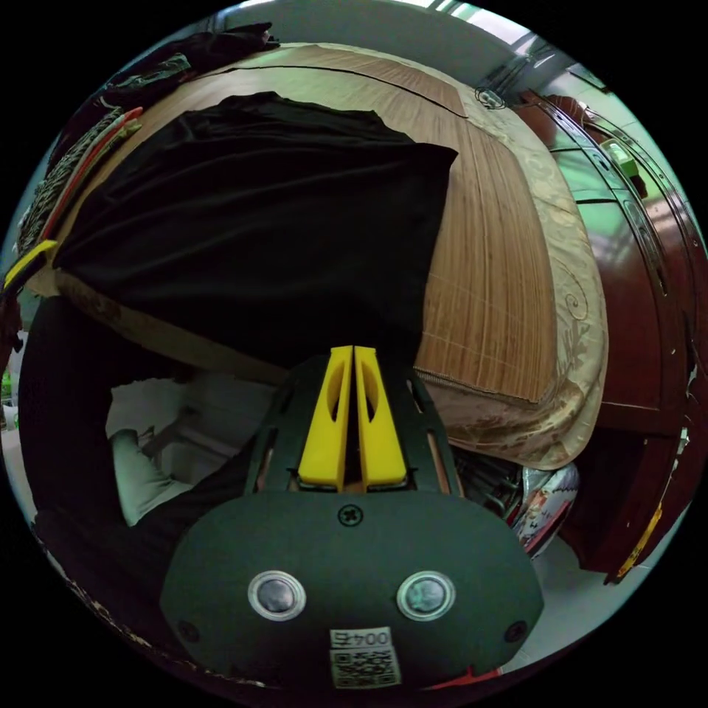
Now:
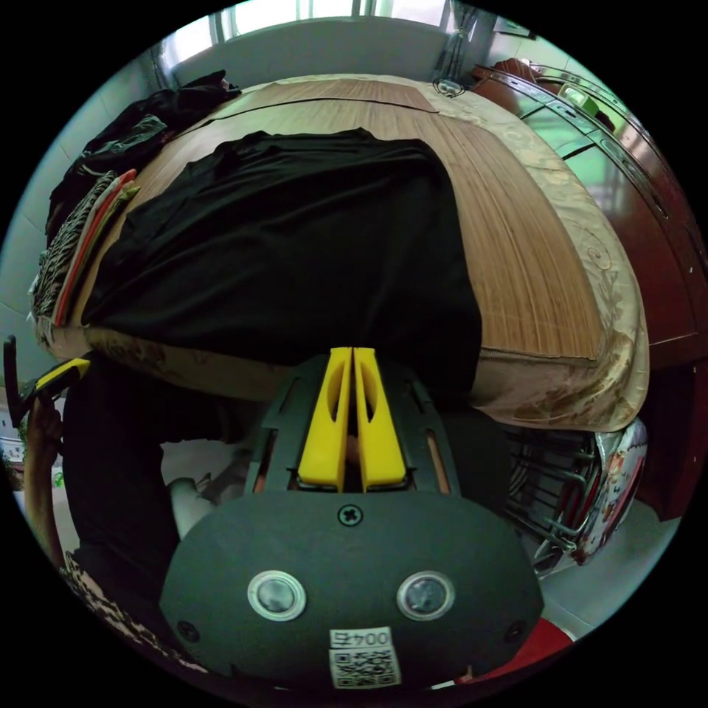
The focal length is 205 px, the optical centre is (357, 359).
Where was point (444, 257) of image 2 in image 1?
[403, 270]
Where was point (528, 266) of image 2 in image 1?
[494, 297]
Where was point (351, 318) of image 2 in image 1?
[288, 314]
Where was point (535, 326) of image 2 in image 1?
[480, 358]
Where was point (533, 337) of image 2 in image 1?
[474, 368]
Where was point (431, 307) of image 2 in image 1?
[369, 320]
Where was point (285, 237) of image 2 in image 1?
[250, 215]
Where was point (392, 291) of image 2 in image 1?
[334, 296]
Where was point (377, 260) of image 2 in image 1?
[330, 260]
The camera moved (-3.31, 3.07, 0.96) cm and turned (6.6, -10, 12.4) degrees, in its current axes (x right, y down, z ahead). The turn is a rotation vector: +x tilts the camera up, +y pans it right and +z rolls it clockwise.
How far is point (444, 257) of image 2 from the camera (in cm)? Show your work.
Match in image 1: (403, 270)
Lens distortion: too large to triangulate
Estimated depth: about 22.2 cm
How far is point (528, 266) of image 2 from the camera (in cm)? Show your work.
Match in image 1: (494, 297)
Lens distortion: too large to triangulate
Estimated depth: about 24.7 cm
